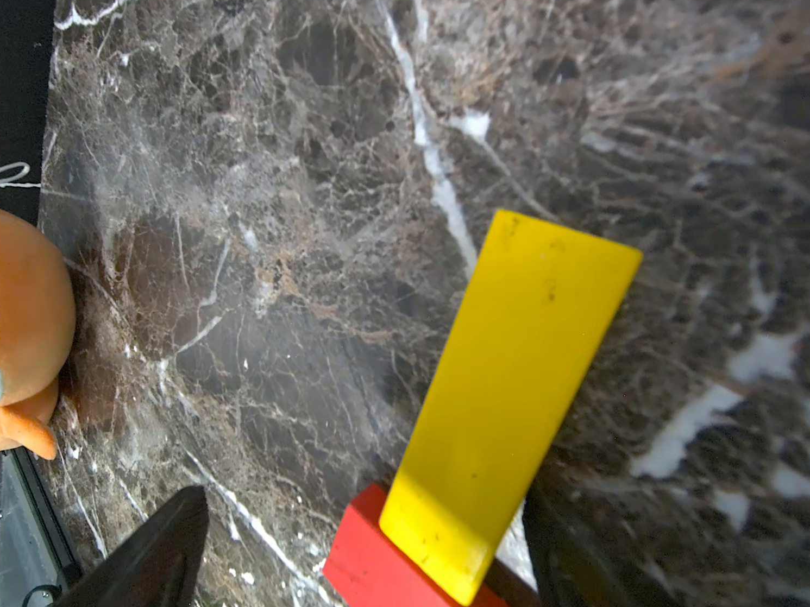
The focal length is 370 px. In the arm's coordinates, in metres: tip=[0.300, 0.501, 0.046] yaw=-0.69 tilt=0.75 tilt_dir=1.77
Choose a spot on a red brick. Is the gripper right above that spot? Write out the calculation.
Red brick: at (364, 567)
Where the gripper would land: (388, 481)
Offset right in the picture ≈ -0.008 m
Offset up in the picture ≈ -0.028 m
Picture right, in the arm's axes = (cos(yaw), sin(yaw)) = (cos(-0.69), sin(-0.69)) = (0.771, -0.637)
Picture up, in the arm's axes = (-sin(yaw), cos(yaw)) = (0.637, 0.771)
Move = offset right × picture right + offset up × picture up = -0.008 × (0.771, -0.637) + (-0.028) × (0.637, 0.771) = (-0.024, -0.016) m
Target = tip + move = (0.300, 0.501) + (-0.024, -0.016) = (0.276, 0.485) m
Length of the move = √((-0.024)² + (-0.016)²) = 0.029 m
Lined up (within 0.02 m)? 0.029 ≥ 0.02, so no
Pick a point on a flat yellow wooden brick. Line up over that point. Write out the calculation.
Flat yellow wooden brick: at (517, 386)
Where the gripper would land: (388, 481)
Offset right in the picture ≈ 0.036 m
Offset up in the picture ≈ 0.031 m
Picture right, in the arm's axes = (cos(yaw), sin(yaw)) = (cos(-0.69), sin(-0.69)) = (0.771, -0.637)
Picture up, in the arm's axes = (-sin(yaw), cos(yaw)) = (0.637, 0.771)
Move = offset right × picture right + offset up × picture up = 0.036 × (0.771, -0.637) + 0.031 × (0.637, 0.771) = (0.048, 0.001) m
Target = tip + move = (0.300, 0.501) + (0.048, 0.001) = (0.348, 0.502) m
Length of the move = √(0.048² + 0.001²) = 0.048 m
Lined up before the move (within 0.02 m)? 0.048 ≥ 0.02, so no
